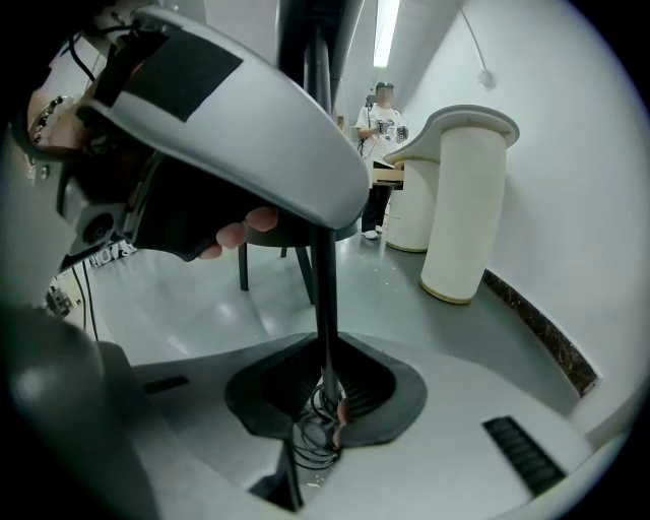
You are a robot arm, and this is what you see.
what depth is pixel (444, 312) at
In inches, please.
20.1 in.
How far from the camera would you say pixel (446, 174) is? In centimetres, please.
48.1 cm.
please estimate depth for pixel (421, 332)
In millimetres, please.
432 mm.
